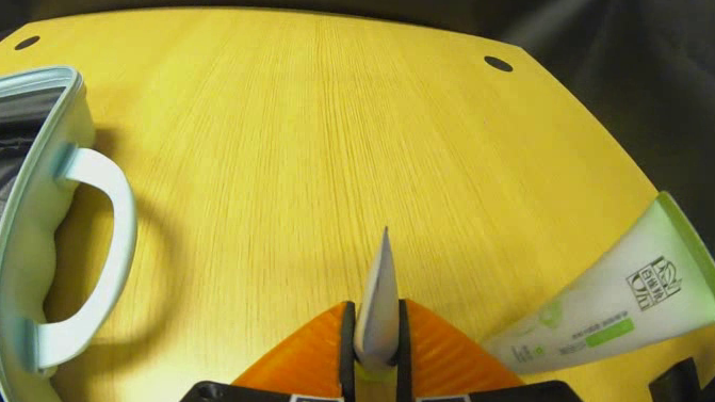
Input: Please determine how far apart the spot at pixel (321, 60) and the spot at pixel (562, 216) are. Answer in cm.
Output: 34.2 cm.
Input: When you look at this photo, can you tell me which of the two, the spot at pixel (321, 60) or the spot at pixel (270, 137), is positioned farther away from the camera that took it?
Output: The spot at pixel (321, 60).
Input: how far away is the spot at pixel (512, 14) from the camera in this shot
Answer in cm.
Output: 53.1 cm.
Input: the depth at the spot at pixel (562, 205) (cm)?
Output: 28.8 cm.
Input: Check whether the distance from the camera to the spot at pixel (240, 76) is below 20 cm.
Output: No.
